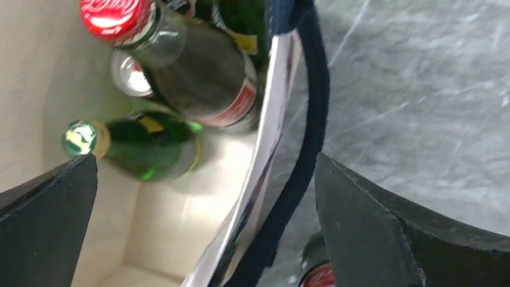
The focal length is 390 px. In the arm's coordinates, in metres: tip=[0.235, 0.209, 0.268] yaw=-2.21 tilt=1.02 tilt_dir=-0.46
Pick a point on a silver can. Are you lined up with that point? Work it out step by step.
Silver can: at (127, 75)
Spot straight below the gripper: (282, 164)
Offset right in the image: about -0.103 m
Offset up in the image: about 0.068 m
Image right, in the arm's axes = (cos(yaw), sin(yaw)) = (cos(-2.21), sin(-2.21)) = (-0.597, -0.803)
Image up, in the arm's axes = (-sin(yaw), cos(yaw)) = (0.803, -0.597)
Move = offset right * image right + offset up * image up = -0.103 * (-0.597, -0.803) + 0.068 * (0.803, -0.597) = (0.116, 0.042) m
Goal = tip + move = (0.235, 0.209) + (0.116, 0.042) = (0.351, 0.251) m
Distance to move = sqrt(0.116^2 + 0.042^2) = 0.123 m
Lined up (within 0.02 m)? 0.123 >= 0.02, so no
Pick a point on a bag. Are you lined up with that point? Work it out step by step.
Bag: at (6, 66)
Spot straight below the gripper: (282, 164)
Offset right in the image: about -0.147 m
Offset up in the image: about 0.060 m
Image right, in the arm's axes = (cos(yaw), sin(yaw)) = (cos(-2.21), sin(-2.21)) = (-0.597, -0.803)
Image up, in the arm's axes = (-sin(yaw), cos(yaw)) = (0.803, -0.597)
Move = offset right * image right + offset up * image up = -0.147 * (-0.597, -0.803) + 0.060 * (0.803, -0.597) = (0.136, 0.082) m
Goal = tip + move = (0.235, 0.209) + (0.136, 0.082) = (0.371, 0.291) m
Distance to move = sqrt(0.136^2 + 0.082^2) = 0.159 m
Lined up (within 0.02 m)? 0.159 >= 0.02, so no
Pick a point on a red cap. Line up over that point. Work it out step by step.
Red cap: at (115, 7)
Spot straight below the gripper: (282, 164)
Offset right in the image: about -0.025 m
Offset up in the image: about 0.055 m
Image right, in the arm's axes = (cos(yaw), sin(yaw)) = (cos(-2.21), sin(-2.21)) = (-0.597, -0.803)
Image up, in the arm's axes = (-sin(yaw), cos(yaw)) = (0.803, -0.597)
Move = offset right * image right + offset up * image up = -0.025 * (-0.597, -0.803) + 0.055 * (0.803, -0.597) = (0.059, -0.013) m
Goal = tip + move = (0.235, 0.209) + (0.059, -0.013) = (0.294, 0.196) m
Distance to move = sqrt(0.059^2 + (-0.013)^2) = 0.060 m
Lined up already (within 0.02 m)? 0.060 >= 0.02, so no
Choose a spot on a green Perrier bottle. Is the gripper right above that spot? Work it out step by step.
Green Perrier bottle: at (154, 146)
Spot straight below the gripper: (282, 164)
Offset right in the image: about -0.087 m
Offset up in the image: about 0.013 m
Image right, in the arm's axes = (cos(yaw), sin(yaw)) = (cos(-2.21), sin(-2.21)) = (-0.597, -0.803)
Image up, in the arm's axes = (-sin(yaw), cos(yaw)) = (0.803, -0.597)
Move = offset right * image right + offset up * image up = -0.087 * (-0.597, -0.803) + 0.013 * (0.803, -0.597) = (0.062, 0.062) m
Goal = tip + move = (0.235, 0.209) + (0.062, 0.062) = (0.297, 0.271) m
Distance to move = sqrt(0.062^2 + 0.062^2) = 0.088 m
Lined up (within 0.02 m)? 0.088 >= 0.02, so no
